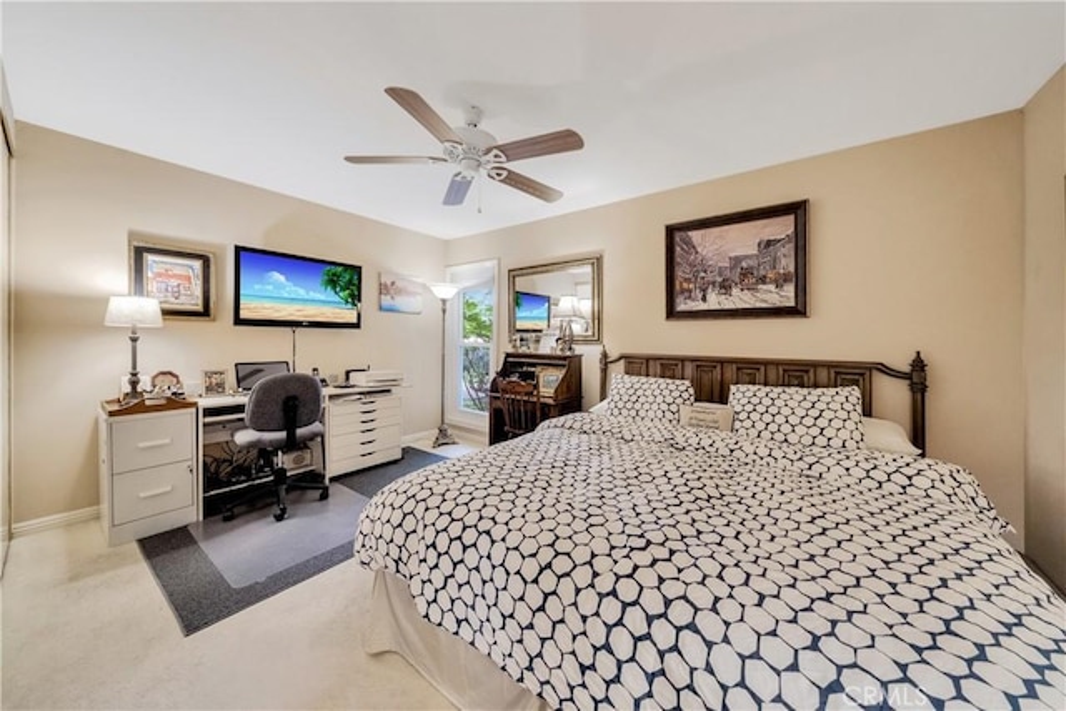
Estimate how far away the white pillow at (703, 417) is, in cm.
245.2
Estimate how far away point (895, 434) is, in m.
2.08
